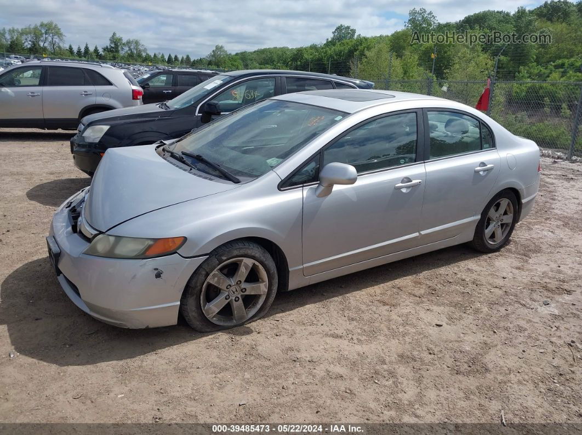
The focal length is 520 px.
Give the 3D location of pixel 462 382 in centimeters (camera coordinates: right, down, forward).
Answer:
(106, 102, 318)

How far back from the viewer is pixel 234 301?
139 inches

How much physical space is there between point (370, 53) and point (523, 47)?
13684 mm

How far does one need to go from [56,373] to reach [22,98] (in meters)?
9.80

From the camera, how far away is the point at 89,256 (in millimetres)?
3232

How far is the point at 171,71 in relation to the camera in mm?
15180

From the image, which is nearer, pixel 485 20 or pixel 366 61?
pixel 366 61

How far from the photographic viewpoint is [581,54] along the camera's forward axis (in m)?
37.4

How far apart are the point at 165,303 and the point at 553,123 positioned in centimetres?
1340

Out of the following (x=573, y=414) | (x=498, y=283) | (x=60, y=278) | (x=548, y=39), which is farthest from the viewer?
(x=548, y=39)

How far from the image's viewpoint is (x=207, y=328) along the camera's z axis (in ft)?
11.4

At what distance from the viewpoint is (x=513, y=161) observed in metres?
5.02

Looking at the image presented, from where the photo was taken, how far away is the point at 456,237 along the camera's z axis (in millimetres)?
4816

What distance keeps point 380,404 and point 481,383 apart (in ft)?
2.35

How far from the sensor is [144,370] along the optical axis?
3100 mm

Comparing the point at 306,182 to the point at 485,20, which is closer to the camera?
the point at 306,182

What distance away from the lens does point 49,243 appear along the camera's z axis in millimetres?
3680

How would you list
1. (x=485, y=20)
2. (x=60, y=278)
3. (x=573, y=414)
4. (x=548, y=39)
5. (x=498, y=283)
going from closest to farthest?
1. (x=573, y=414)
2. (x=60, y=278)
3. (x=498, y=283)
4. (x=548, y=39)
5. (x=485, y=20)

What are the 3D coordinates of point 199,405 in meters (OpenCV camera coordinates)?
(-0.50, 1.03, 2.82)

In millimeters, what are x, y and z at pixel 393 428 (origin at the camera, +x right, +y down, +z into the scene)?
(545, 1128, 2756)

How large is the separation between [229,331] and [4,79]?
1012 centimetres

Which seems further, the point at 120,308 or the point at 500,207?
the point at 500,207

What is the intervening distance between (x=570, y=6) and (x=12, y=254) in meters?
69.1
